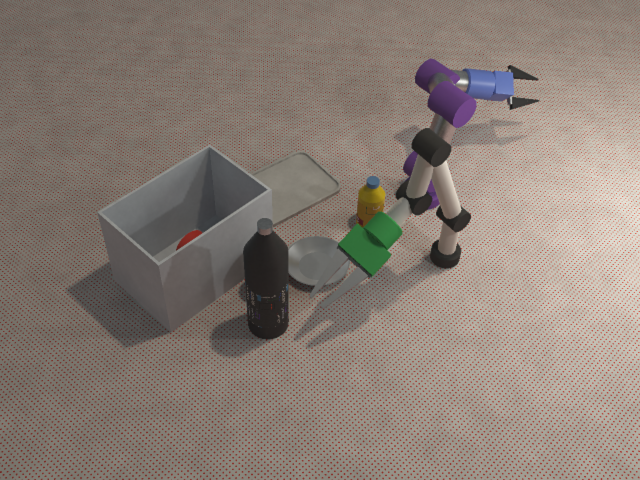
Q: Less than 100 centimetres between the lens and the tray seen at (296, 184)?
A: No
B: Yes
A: A
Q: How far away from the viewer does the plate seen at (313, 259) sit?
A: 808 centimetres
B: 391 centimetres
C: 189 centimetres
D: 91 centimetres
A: C
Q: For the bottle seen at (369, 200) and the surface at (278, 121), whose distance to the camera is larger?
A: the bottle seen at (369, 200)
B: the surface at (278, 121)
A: B
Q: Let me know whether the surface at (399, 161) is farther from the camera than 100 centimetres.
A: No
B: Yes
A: B
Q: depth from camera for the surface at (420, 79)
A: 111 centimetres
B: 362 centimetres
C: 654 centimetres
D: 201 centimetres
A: D
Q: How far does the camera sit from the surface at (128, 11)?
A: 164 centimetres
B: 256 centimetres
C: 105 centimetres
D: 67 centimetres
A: B
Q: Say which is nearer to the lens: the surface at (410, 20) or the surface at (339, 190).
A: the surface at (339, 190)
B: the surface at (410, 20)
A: A
